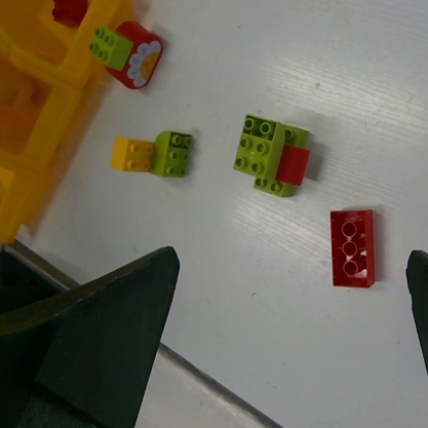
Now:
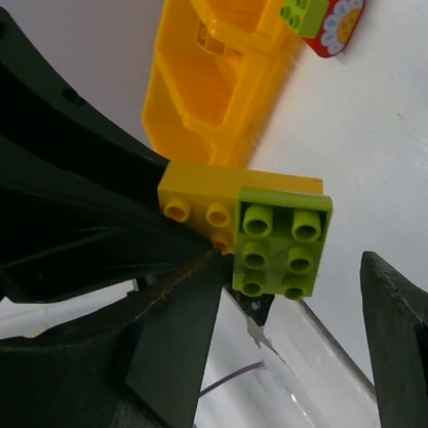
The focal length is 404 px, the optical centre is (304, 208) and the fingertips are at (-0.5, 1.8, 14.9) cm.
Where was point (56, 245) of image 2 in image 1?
out of view
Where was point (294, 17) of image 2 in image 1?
[102, 52]
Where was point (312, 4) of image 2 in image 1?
[119, 43]
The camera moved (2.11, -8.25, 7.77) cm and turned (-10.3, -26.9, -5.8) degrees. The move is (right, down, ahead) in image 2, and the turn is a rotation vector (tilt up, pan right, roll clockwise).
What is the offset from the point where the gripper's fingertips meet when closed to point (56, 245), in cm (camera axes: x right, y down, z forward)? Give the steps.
In image 1: out of view, so can't triangulate
Depth by eye ≈ 15.4 cm
Right of the camera = (x − centre x) × depth ÷ focal length = (56 − 304) × 15.4 ÷ 404 = -9.5 cm
Down from the camera = (y − centre y) × depth ÷ focal length = (245 − 208) × 15.4 ÷ 404 = 1.4 cm
Offset = (right, down, depth) − fingertips = (-9.5, 1.4, 15.4) − (-0.5, 1.8, 14.9) = (-9.0, -0.4, 0.5) cm
If I closed now, would that point be between the fingertips? no
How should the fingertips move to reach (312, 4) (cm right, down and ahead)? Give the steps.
In image 1: (119, 43)
Lens distortion: small
With the camera's turn undone = (119, 43) rotated by (10.3, 26.9, 5.8) degrees = (334, -40)
Parallax in y = -40 − 4 = -44 px
Pixels from centre = -40 − 208 = -248 px
Depth = (focal length × move down − pixels from centre × move ahead) ÷ parallax = (404 × (-8.25) − (-248) × 7.77) ÷ (-44) = (-3333 − (-1926.96)) ÷ (-44) = -1406.04 ÷ (-44) = 32.0 cm
Right of the camera = (x − centre x) × depth ÷ focal length = (312 − 304) × 32.0 ÷ 404 = 0.6 cm
Down from the camera = (y − centre y) × depth ÷ focal length = (4 − 208) × 32.0 ÷ 404 = -16.2 cm
Offset = (right, down, depth) − fingertips = (0.6, -16.2, 32.0) − (-0.5, 1.8, 14.9) = (1.1, -18.0, 17.1) cm
If I closed now, would that point be between the fingertips? no
